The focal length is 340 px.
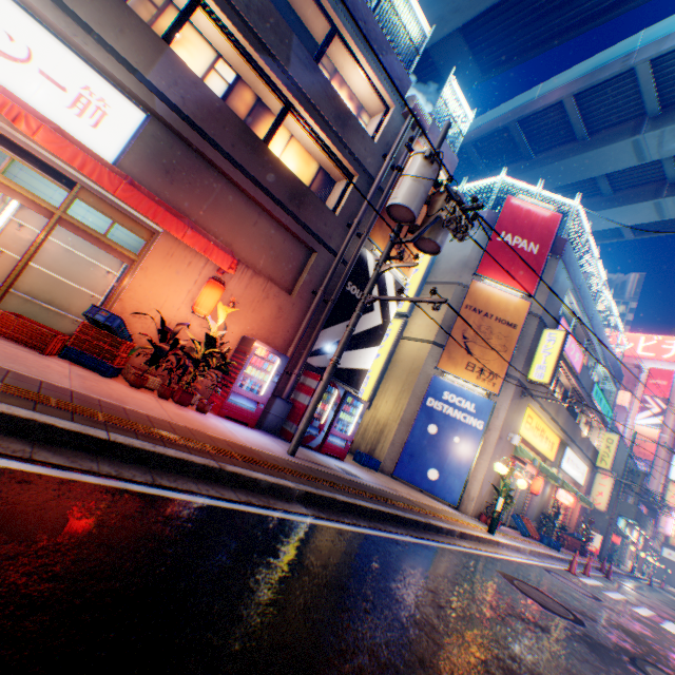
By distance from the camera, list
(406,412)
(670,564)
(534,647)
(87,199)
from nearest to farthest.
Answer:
1. (534,647)
2. (87,199)
3. (406,412)
4. (670,564)

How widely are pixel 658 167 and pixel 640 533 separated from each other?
40.9 meters

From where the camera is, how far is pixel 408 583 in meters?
4.17

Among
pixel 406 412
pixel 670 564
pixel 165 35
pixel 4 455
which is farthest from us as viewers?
pixel 670 564

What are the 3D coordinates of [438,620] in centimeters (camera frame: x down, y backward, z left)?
(300, -357, -107)

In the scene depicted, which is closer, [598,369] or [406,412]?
[406,412]

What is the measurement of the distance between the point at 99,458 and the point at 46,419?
24.5 inches

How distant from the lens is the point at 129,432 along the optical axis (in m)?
4.04

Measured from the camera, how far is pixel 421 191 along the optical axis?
25.9 ft

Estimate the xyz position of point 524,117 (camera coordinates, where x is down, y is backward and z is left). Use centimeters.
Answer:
(-1498, -2298, -1275)

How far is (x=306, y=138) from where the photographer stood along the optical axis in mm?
10445

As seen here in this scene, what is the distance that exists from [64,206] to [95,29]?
136 inches

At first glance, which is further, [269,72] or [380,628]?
[269,72]

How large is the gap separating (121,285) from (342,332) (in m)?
6.19

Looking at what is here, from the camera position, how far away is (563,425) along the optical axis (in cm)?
1834

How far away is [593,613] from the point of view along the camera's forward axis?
296 inches

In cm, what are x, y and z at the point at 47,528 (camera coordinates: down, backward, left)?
(125, -221, 189)

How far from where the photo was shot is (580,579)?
39.1ft

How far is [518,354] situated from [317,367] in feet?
29.6

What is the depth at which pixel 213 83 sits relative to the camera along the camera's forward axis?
29.2 feet

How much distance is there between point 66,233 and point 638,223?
3357 cm

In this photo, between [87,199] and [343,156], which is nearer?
[87,199]

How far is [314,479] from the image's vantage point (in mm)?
6344
